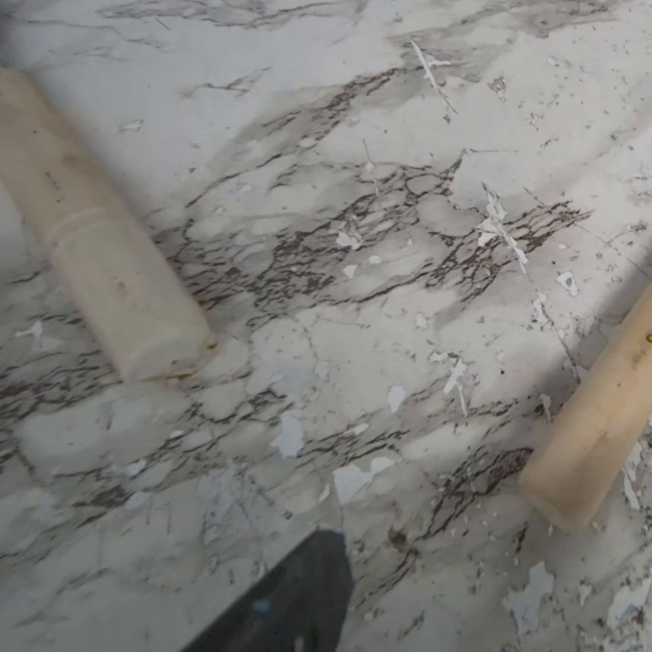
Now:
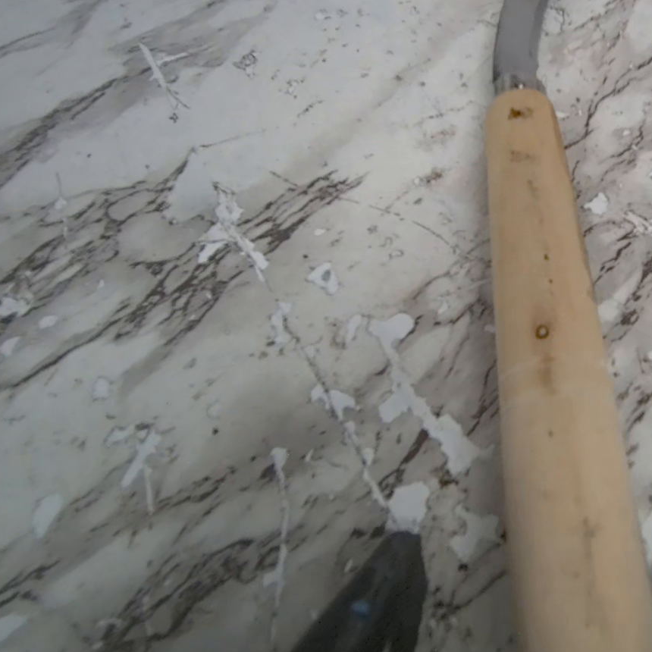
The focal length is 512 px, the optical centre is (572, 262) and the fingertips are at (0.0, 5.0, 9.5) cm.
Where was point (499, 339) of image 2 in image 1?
out of view
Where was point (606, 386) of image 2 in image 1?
out of view
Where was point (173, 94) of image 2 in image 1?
[443, 96]
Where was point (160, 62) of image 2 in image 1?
[430, 64]
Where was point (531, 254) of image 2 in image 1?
out of view
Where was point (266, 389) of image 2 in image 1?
[534, 352]
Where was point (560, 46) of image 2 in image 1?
out of view
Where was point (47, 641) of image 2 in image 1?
[409, 479]
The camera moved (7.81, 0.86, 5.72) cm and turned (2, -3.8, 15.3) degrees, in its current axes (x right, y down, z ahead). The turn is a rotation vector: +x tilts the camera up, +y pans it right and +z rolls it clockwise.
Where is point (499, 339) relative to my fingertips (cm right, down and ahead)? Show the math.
In image 1: out of view, so can't triangulate
Depth by eye ≈ 10.3 cm
Right of the camera = (x - centre x) · depth / focal length = (499 - 572) · 10.3 / 512 = -1.5 cm
Down from the camera = (y - centre y) · depth / focal length = (339 - 262) · 10.3 / 512 = 1.5 cm
Offset = (right, down, depth) - fingertips = (-1.5, 1.5, 10.3) - (0.0, 5.0, 9.5) = (-1.5, -3.5, 0.8) cm
Is that point where the fingertips would close? no
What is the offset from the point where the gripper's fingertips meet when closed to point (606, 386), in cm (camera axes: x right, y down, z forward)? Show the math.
In image 1: out of view, so can't triangulate
Depth by eye ≈ 9.5 cm
Right of the camera = (x - centre x) · depth / focal length = (606 - 572) · 9.5 / 512 = 0.6 cm
Down from the camera = (y - centre y) · depth / focal length = (386 - 262) · 9.5 / 512 = 2.3 cm
Offset = (right, down, depth) - fingertips = (0.6, 2.3, 9.5) - (0.0, 5.0, 9.5) = (0.6, -2.7, 0.0) cm
Is that point where the fingertips would close? no
